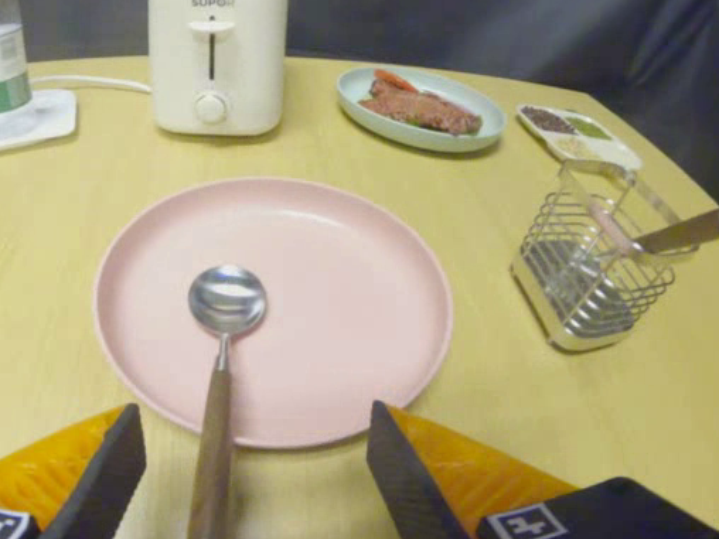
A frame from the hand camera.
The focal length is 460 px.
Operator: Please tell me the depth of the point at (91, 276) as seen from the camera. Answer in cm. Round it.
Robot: Roughly 27 centimetres
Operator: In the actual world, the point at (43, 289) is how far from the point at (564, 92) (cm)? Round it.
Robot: Roughly 94 centimetres
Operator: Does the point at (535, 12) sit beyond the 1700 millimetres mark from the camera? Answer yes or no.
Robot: No
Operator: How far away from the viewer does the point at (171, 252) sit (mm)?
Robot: Roughly 288 millimetres
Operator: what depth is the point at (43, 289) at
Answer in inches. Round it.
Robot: Roughly 10 inches
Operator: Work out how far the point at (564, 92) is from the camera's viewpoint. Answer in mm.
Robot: Roughly 811 millimetres
